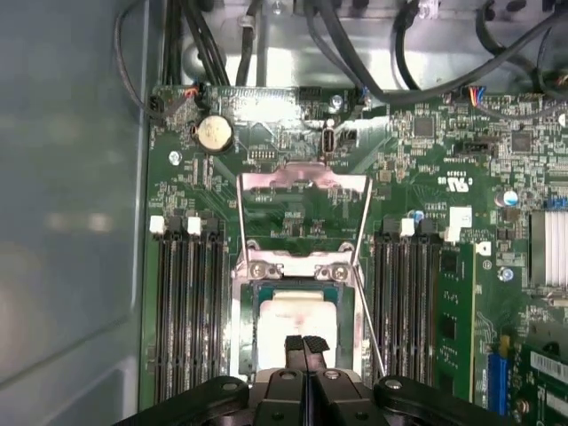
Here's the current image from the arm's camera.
* **camera depth of the spot at (433, 327):** 20 cm
* **the cpu cover near (305, 184) range from camera:** 21 cm
* **depth offset the spot at (280, 92) relative to the spot at (49, 27):** 9 cm
* **the thin locking lever near (373, 334) distance from the cpu cover near (305, 184):** 9 cm
* **the spot at (280, 92) / the spot at (526, 222) distance:** 16 cm
* **the thin locking lever near (373, 334) camera range:** 20 cm
